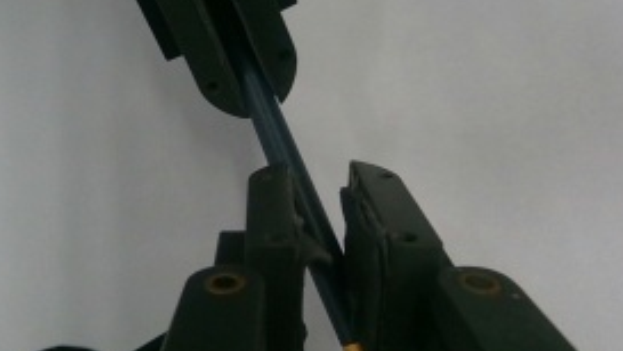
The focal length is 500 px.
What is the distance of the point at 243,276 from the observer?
71mm

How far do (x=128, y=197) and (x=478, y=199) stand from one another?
0.11 metres

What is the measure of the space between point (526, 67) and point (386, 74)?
4.2 cm

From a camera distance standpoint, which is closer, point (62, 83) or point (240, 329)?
point (240, 329)

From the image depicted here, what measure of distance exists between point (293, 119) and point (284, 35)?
0.05m

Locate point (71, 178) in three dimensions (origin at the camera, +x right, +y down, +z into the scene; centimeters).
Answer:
(-7.9, 0.1, 15.8)

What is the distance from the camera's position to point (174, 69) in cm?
16.4

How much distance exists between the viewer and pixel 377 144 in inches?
6.09

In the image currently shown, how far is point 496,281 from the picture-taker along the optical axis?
0.239 ft

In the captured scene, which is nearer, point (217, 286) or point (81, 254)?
point (217, 286)

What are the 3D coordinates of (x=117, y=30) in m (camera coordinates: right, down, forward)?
(-0.068, -0.051, 0.168)

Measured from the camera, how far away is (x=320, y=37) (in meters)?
0.16

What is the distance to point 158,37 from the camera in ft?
0.37

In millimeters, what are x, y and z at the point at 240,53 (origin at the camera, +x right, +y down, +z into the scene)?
(-16, -28, 113)

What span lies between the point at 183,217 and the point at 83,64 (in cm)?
6.6

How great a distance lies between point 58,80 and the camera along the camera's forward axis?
16.6 centimetres

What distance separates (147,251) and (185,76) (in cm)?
5.9

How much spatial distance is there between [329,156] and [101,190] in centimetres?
7.5

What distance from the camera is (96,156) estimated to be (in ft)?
0.52

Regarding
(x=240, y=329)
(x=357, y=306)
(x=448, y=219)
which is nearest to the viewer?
(x=240, y=329)

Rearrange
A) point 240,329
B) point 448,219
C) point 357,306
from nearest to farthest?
point 240,329
point 357,306
point 448,219

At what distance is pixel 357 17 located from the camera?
0.539 ft

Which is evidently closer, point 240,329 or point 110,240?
point 240,329
